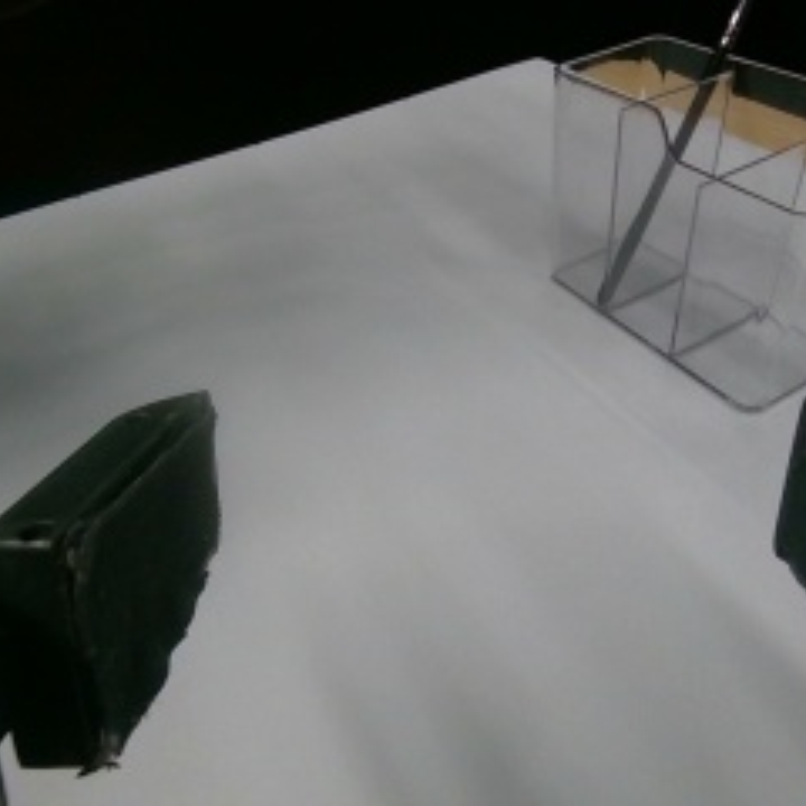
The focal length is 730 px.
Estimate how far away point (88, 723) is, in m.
0.066
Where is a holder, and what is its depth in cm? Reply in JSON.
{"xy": [737, 236], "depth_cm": 24.8}
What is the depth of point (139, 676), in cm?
7.3
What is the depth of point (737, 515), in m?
0.248
